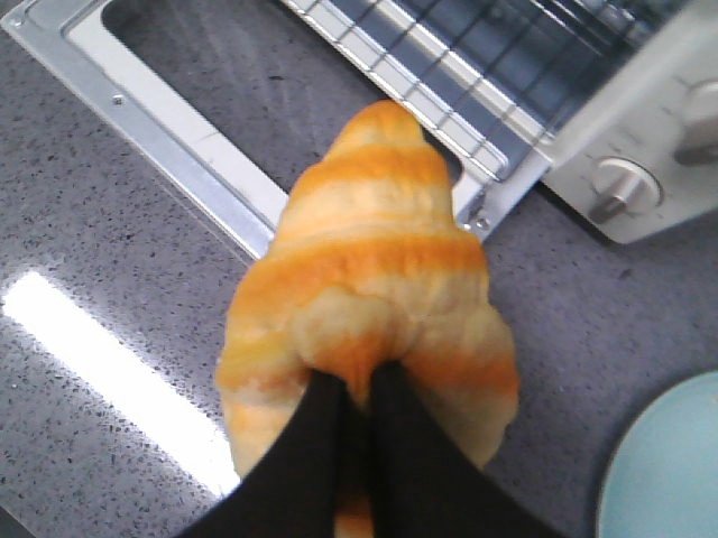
What's the distance from my viewpoint to pixel (378, 80)? Report lengths in centimeters. Digits only. Answer: 32
farther from camera: pixel (267, 184) or pixel (338, 318)? Answer: pixel (267, 184)
distance camera pixel (297, 508)
Report lengths in centimeters. Digits only. Answer: 7
Tell me whether pixel (30, 355) is closer to the camera than pixel (349, 75). Answer: yes
Depth to pixel (396, 188), please. Report lengths in centimeters. Digits only. Answer: 13
How far from pixel (349, 75) is pixel (267, 184)? Report lengths in centimeters. Digits only. Answer: 11
